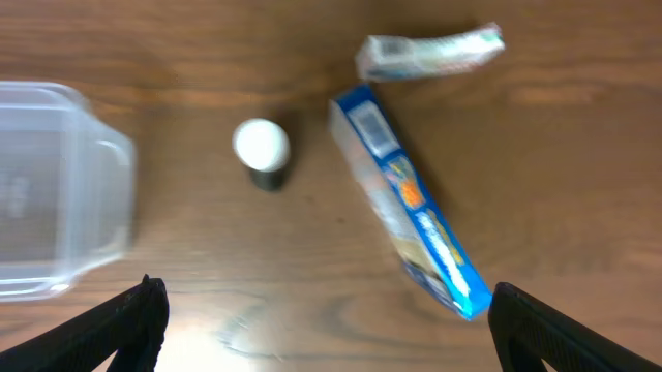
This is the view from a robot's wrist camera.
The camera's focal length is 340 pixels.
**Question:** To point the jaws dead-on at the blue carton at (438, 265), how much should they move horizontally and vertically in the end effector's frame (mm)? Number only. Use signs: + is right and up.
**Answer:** 71, -67

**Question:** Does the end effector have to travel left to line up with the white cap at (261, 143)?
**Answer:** Yes.

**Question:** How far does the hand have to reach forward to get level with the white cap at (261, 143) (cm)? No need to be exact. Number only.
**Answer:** 12

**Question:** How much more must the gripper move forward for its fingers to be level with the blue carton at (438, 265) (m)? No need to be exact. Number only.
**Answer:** 0.10

